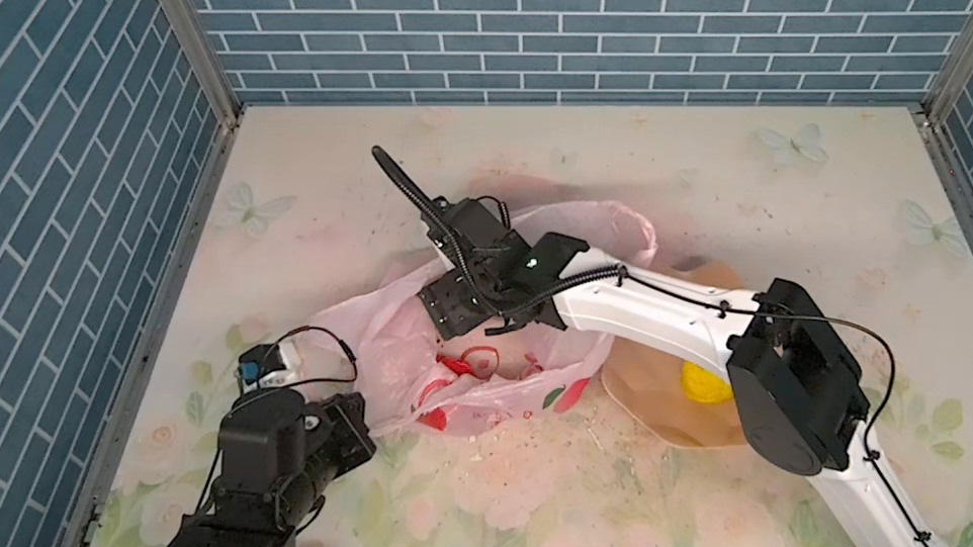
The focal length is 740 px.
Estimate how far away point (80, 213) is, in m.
0.885
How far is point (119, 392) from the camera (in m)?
0.969
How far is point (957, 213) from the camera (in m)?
1.132
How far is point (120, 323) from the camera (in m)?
0.975
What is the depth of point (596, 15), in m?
1.136
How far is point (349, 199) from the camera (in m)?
1.121
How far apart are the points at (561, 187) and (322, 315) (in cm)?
45.2
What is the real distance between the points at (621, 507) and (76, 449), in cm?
64.3
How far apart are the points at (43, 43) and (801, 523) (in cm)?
99.3
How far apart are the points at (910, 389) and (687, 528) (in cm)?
33.9
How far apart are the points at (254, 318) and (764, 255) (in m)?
0.706
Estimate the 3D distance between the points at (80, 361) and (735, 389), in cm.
78.3
